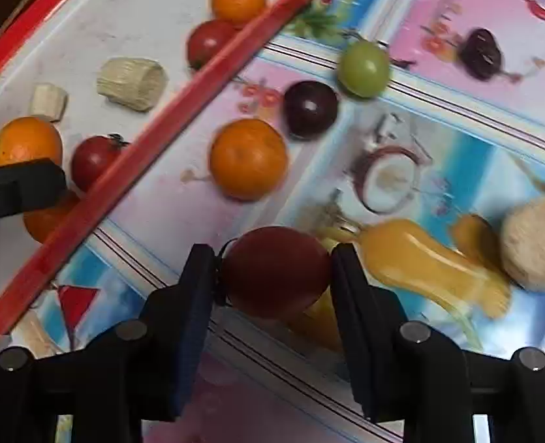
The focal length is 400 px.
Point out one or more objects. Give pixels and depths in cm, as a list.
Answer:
- dark plum (311, 108): 17.3 cm
- red tray (170, 118): 19.1 cm
- green grape (363, 69): 17.0 cm
- dark red fruit (276, 273): 11.3 cm

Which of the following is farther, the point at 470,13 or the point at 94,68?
the point at 94,68

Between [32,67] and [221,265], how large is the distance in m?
0.271

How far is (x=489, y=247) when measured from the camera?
151 millimetres

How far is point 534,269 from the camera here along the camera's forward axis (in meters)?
0.120

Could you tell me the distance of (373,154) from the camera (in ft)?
0.587

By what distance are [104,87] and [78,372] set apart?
0.188m

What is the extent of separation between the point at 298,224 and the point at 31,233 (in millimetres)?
139

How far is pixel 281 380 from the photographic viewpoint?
161mm

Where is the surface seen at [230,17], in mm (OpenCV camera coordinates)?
(-24, -114, 205)

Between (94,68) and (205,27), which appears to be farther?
(94,68)

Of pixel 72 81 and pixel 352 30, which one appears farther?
pixel 72 81

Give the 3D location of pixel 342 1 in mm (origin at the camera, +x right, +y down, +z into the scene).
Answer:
(43, -130, 212)

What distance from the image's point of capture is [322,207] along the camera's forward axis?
7.03 inches

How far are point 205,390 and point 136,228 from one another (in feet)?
0.299

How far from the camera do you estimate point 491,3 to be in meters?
0.181

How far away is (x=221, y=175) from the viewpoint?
0.561 ft

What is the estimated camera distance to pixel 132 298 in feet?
0.632
